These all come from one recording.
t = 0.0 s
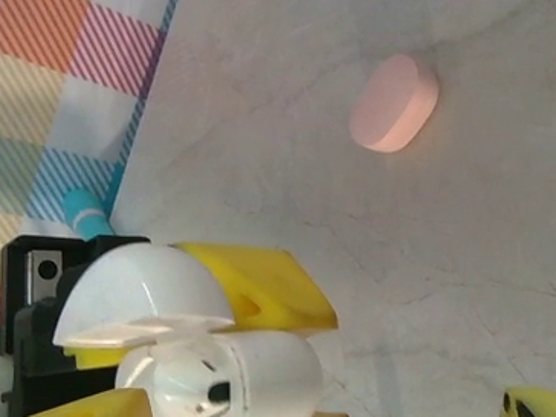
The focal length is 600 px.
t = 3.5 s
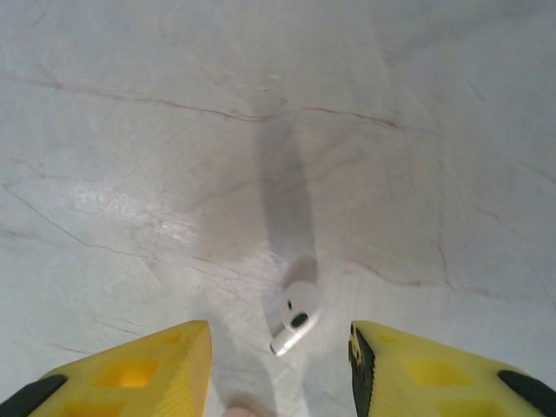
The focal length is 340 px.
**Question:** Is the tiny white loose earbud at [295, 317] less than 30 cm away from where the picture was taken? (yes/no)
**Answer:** yes

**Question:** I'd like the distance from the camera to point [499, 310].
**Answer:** 11.7 cm

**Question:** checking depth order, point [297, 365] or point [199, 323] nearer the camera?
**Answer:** point [199, 323]

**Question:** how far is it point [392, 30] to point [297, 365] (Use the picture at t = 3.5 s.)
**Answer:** 11.6 cm

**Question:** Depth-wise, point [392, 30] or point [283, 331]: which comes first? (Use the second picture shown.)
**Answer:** point [392, 30]

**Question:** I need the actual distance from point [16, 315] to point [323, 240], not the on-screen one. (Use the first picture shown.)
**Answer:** 25.6 cm

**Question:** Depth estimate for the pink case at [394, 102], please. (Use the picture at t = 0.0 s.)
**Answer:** 34.0 cm

